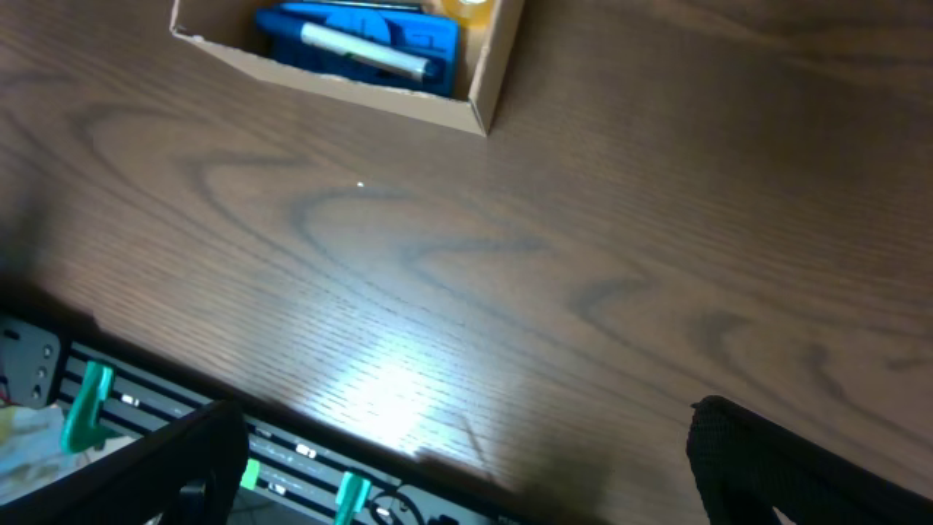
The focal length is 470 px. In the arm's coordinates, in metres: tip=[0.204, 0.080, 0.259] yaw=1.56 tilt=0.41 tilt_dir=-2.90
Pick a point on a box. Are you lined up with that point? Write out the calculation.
Box: pixel (212, 22)
Spot straight below the gripper: (502, 293)
Gap right in the image ≈ -0.187 m
Gap up in the image ≈ 0.181 m
Image right, in the arm's axes = (cos(yaw), sin(yaw)) = (cos(1.56), sin(1.56)) = (0.011, 1.000)
Image up, in the arm's axes = (-sin(yaw), cos(yaw)) = (-1.000, 0.011)
Move = gap right × image right + gap up × image up = -0.187 × (0.011, 1.000) + 0.181 × (-1.000, 0.011) = (-0.183, -0.185) m
Goal = tip + move = (0.204, 0.080) + (-0.183, -0.185) = (0.021, -0.105) m
Length of the move = √((-0.183)² + (-0.185)²) = 0.260 m
Lined up (within 0.02 m)? 0.260 ≥ 0.02, so no
